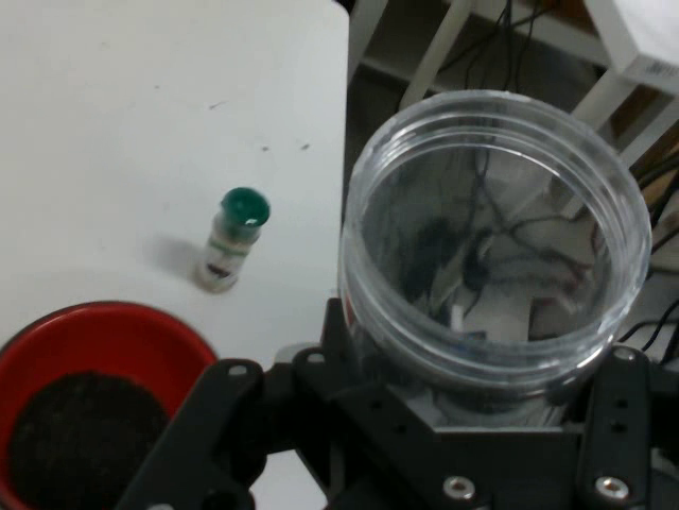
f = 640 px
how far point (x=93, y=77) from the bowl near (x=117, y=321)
They're about 295 mm apart.

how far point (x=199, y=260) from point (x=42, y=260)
They're about 118 mm apart.

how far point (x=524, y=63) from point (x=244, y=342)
They're about 1263 mm apart.

